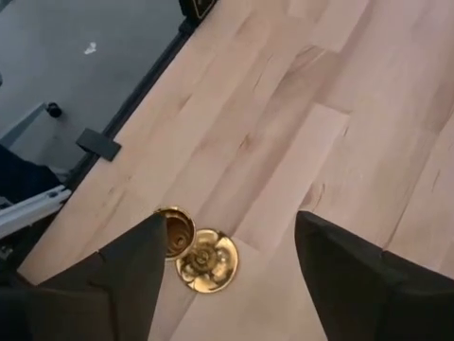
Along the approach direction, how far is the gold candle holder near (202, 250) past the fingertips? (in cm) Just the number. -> 18
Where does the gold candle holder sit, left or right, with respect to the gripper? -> left
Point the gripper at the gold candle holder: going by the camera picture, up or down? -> down
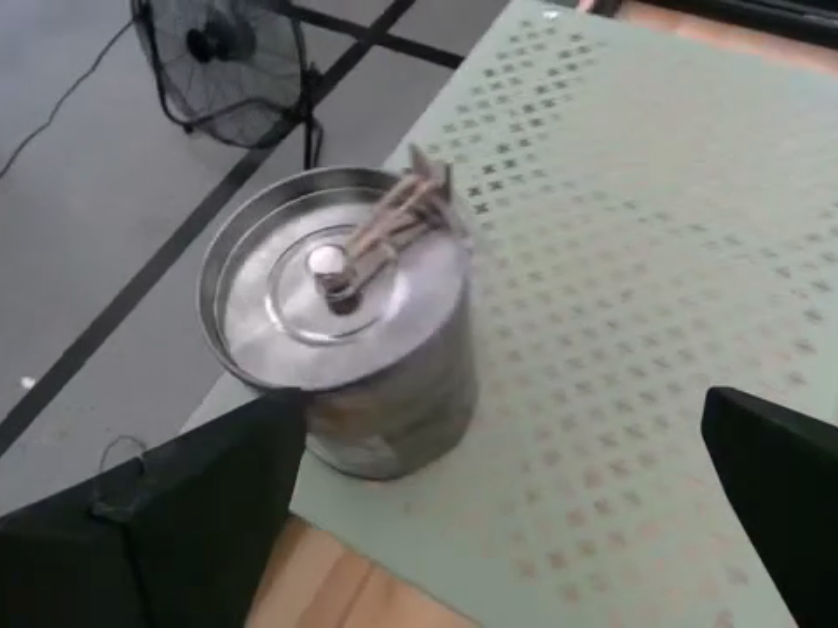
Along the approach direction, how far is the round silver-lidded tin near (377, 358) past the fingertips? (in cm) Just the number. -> 4
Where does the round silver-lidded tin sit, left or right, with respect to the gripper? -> left
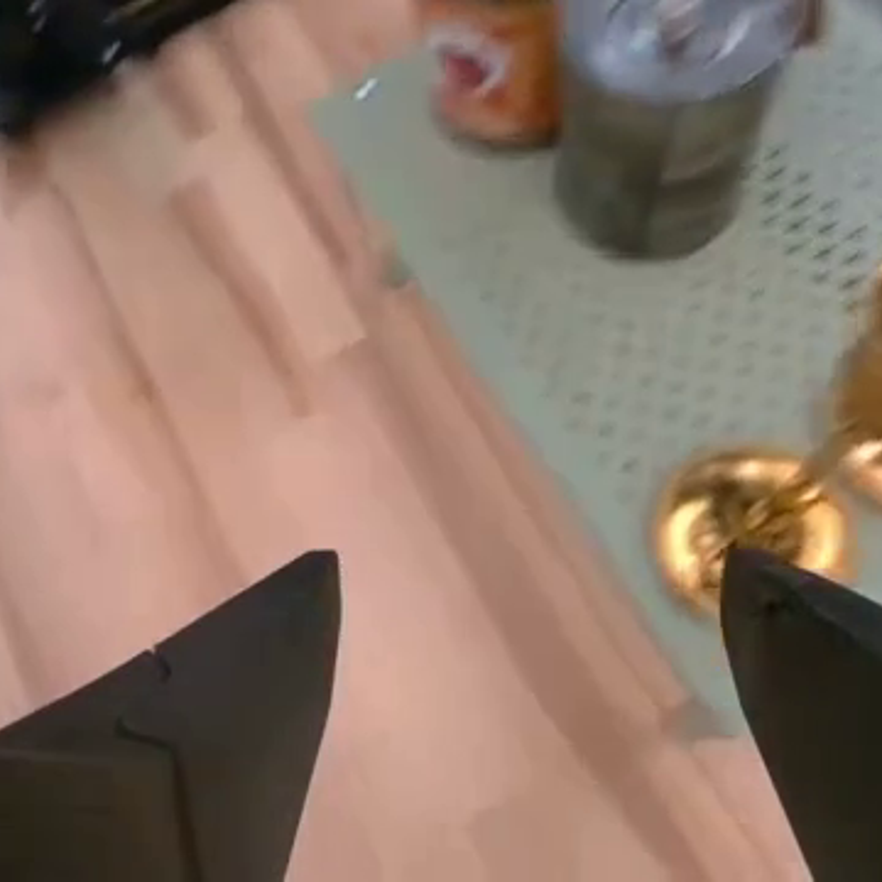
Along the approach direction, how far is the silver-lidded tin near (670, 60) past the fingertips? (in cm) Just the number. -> 18
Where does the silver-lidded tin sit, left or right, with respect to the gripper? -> right
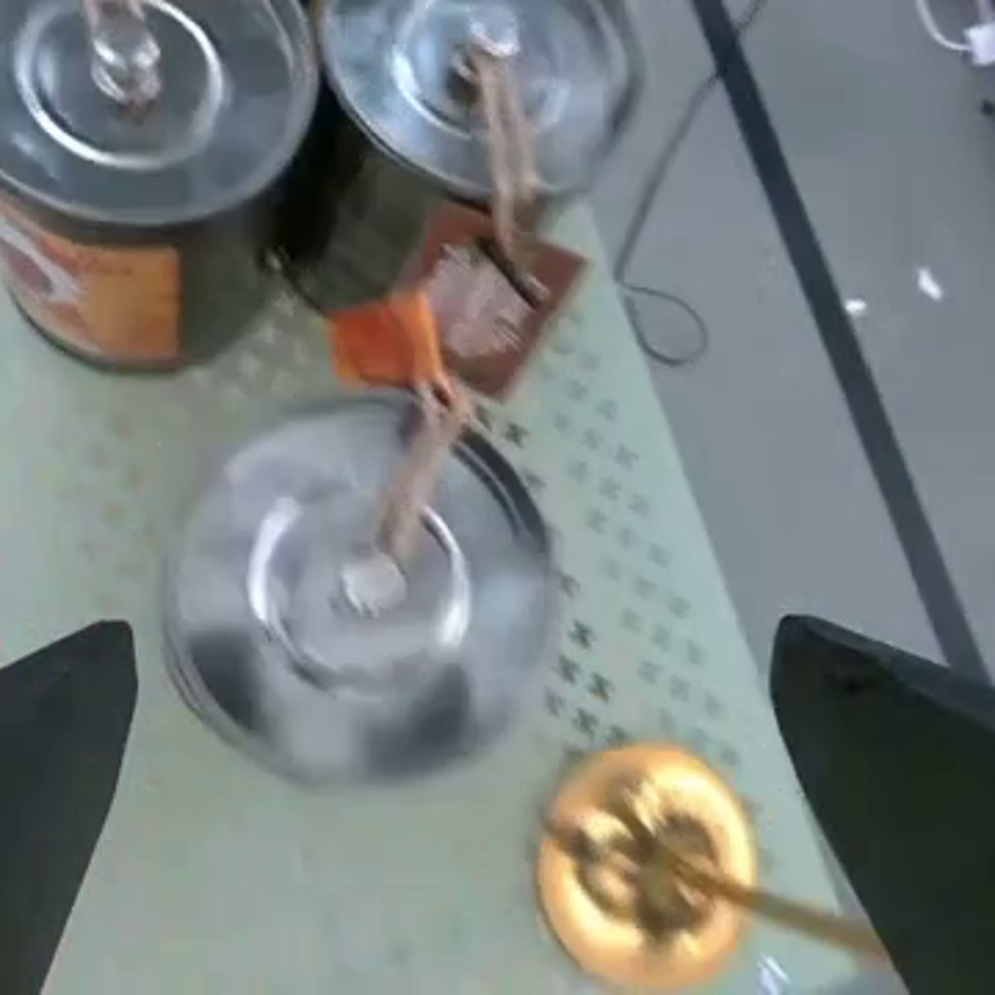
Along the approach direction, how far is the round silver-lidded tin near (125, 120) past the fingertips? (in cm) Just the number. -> 10
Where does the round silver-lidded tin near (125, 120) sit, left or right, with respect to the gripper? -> left
